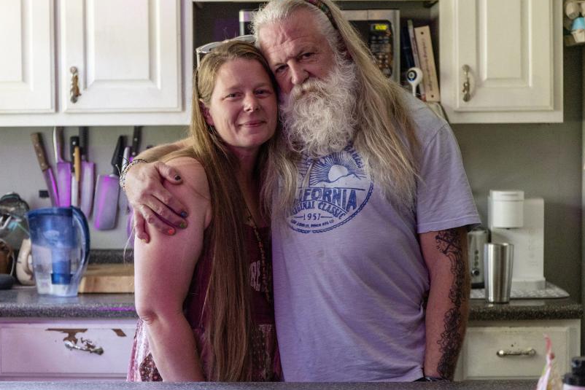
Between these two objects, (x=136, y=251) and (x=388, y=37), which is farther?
(x=388, y=37)

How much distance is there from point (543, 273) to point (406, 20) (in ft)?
3.52

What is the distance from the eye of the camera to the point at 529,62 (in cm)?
274

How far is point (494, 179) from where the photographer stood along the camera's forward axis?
123 inches

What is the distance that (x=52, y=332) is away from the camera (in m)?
2.58

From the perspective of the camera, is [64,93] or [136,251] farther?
[64,93]

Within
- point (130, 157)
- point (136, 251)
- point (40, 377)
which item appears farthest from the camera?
point (130, 157)

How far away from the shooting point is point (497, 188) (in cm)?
314

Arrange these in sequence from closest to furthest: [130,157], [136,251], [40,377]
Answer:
[136,251], [40,377], [130,157]

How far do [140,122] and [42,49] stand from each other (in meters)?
0.42

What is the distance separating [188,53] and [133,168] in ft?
3.77

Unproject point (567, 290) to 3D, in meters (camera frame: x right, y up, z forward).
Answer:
(1.08, -0.37, 3.15)

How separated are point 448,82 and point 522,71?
0.83 feet

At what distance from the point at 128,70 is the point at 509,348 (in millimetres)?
1569

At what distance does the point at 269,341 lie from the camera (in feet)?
5.43

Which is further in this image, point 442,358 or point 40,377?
point 40,377

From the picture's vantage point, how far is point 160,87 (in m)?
2.73

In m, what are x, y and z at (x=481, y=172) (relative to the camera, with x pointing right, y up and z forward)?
(0.74, 0.09, 3.13)

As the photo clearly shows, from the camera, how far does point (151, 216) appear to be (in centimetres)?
152

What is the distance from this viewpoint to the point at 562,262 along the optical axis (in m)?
3.15

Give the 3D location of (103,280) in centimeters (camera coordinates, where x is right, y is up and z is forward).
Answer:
(-66, -30, 274)

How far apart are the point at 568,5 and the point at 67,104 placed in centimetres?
179

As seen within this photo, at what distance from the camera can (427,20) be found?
3.05m
